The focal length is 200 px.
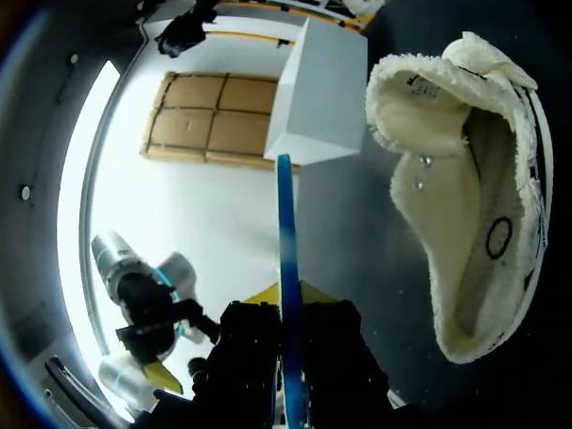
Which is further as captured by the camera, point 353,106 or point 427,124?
point 353,106

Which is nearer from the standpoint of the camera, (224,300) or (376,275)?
(376,275)

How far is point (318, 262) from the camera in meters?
0.465

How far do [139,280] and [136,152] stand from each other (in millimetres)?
1636

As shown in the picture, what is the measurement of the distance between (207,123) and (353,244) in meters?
1.422

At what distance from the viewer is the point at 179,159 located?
1346mm

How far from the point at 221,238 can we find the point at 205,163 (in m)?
0.592

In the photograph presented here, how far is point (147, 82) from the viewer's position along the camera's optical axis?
1.276 m

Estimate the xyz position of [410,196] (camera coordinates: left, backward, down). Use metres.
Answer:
(-0.074, -0.102, -0.011)

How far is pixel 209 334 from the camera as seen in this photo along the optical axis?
21.1cm

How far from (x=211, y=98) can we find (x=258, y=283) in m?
1.545

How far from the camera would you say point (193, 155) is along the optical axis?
51.51 inches

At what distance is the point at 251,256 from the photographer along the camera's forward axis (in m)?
1.538

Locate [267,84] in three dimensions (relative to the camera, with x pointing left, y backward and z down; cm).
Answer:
(16.3, -138.5, -106.0)

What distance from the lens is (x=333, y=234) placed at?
0.408m

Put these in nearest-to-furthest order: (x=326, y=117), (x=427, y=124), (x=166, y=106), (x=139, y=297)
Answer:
(x=427, y=124), (x=139, y=297), (x=326, y=117), (x=166, y=106)

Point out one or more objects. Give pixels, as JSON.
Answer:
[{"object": "white shoe", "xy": [472, 205]}]

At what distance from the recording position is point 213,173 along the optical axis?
1456 mm
